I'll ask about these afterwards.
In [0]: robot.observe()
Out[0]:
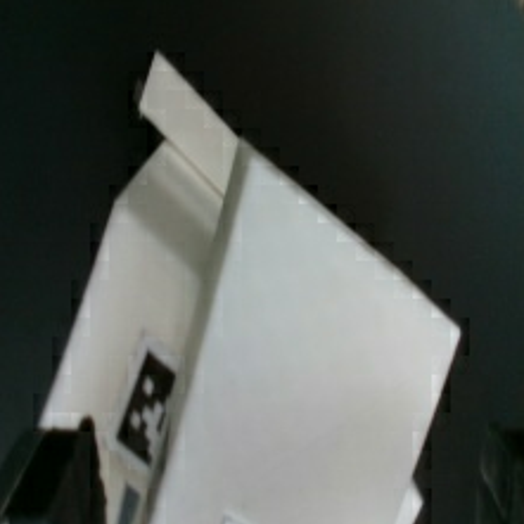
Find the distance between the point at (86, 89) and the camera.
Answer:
22.8 centimeters
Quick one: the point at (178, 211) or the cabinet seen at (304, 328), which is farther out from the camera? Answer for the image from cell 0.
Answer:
The point at (178, 211)
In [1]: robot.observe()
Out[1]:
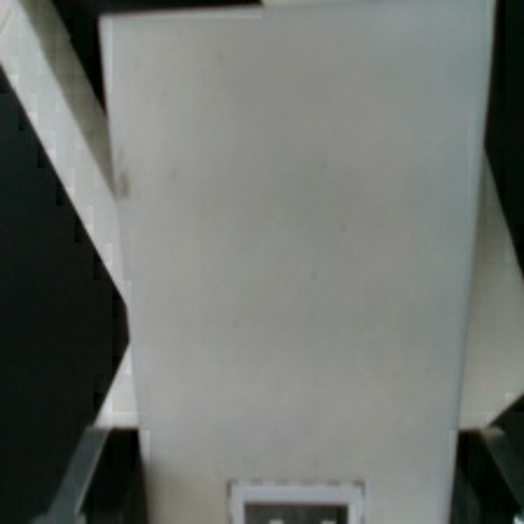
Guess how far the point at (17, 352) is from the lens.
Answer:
25.7 centimeters
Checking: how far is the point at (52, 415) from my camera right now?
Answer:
26.5 centimeters
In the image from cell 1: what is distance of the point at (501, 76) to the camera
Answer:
20.9 centimeters
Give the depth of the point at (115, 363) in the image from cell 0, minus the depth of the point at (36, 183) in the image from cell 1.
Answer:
-11.5 centimeters
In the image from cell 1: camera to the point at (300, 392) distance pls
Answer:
6.9 centimeters
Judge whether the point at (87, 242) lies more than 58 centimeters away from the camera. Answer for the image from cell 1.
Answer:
No
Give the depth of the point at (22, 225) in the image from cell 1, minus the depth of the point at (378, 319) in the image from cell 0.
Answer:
14.8 centimeters
